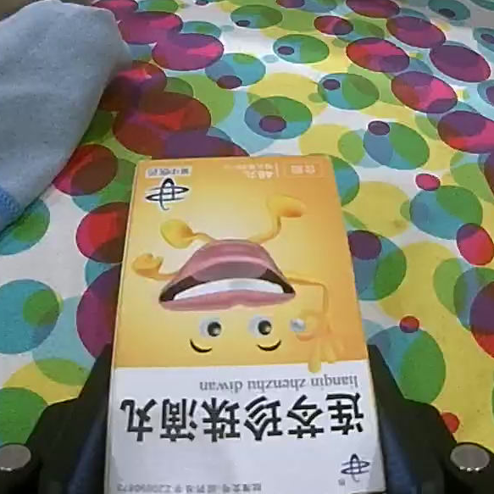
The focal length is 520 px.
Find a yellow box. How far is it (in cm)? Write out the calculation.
Pixel: (241, 312)
Endpoints: (115, 340), (364, 333)
Apparent size = √((364 − 115)² + (340 − 333)²) = 249 px
Actual size ≈ 5.1 cm
Distance from the camera = focal length × actual size / apparent size = 520 × 5.1 / 249 = 10.7 cm
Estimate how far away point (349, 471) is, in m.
0.085
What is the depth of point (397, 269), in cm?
14.8
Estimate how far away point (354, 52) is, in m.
0.220
